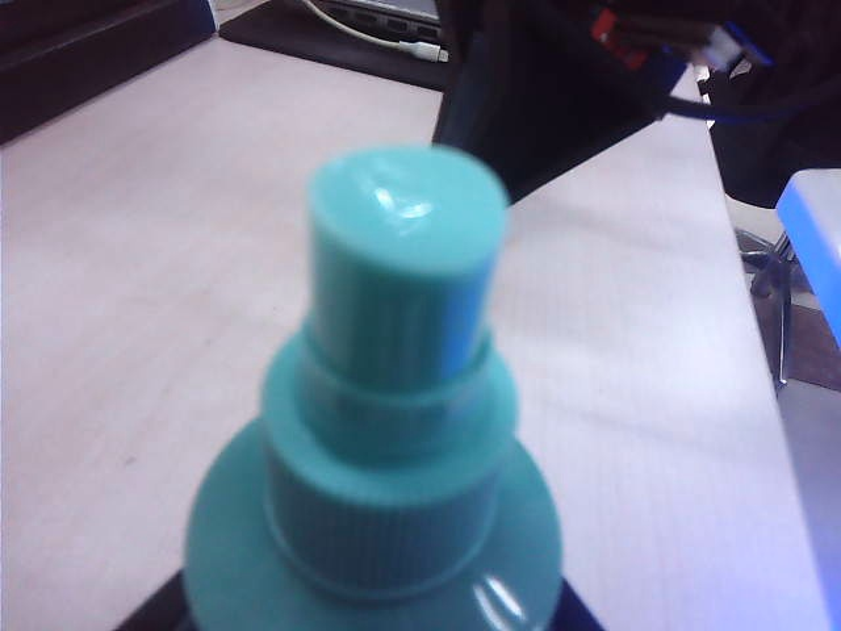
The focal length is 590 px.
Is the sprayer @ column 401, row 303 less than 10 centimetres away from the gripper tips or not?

yes

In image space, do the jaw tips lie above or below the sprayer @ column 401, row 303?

below

